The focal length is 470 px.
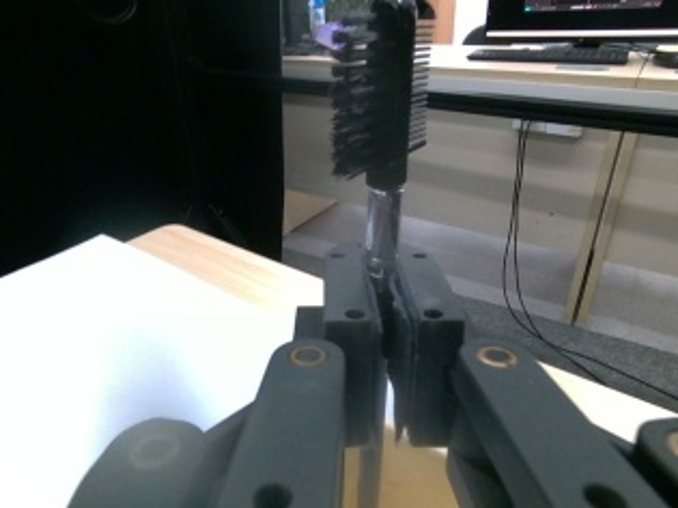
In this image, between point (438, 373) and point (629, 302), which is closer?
point (438, 373)

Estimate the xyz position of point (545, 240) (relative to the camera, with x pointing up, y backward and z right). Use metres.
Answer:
(0.041, -1.386, 0.611)

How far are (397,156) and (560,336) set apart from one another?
1.551 metres

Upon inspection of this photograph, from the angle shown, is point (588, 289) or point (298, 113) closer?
point (588, 289)

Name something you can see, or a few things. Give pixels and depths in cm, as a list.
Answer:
- small black comb brush [377, 95]: 8.3 cm

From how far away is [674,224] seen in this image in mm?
1184

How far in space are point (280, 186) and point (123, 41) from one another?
62.0 cm

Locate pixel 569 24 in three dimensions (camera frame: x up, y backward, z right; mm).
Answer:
(715, -1453, 718)

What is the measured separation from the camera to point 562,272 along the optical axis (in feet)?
4.668

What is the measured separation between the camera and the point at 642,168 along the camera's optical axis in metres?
1.172

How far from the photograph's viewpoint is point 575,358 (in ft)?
4.508

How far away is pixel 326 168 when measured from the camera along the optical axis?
1.723 meters

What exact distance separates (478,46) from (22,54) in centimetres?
141.4

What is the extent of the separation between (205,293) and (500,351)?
1.417 feet

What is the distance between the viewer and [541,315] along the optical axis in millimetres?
1535

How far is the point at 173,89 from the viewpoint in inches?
56.17

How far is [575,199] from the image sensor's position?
50.68 inches

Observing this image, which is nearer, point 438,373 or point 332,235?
point 438,373
